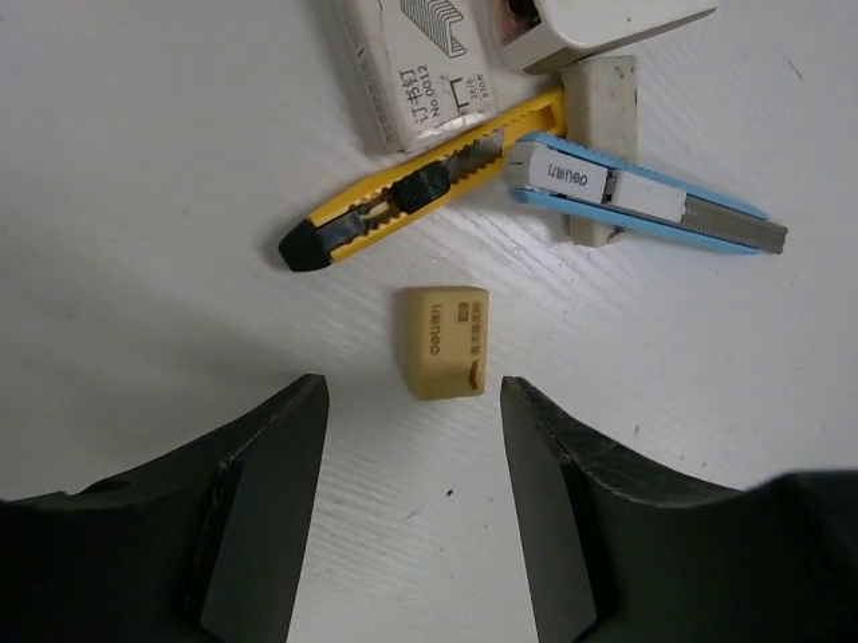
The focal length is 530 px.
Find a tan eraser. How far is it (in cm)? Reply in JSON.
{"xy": [448, 318], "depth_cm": 15.5}
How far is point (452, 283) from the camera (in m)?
0.162
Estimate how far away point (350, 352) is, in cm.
15.5
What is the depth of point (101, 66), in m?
0.120
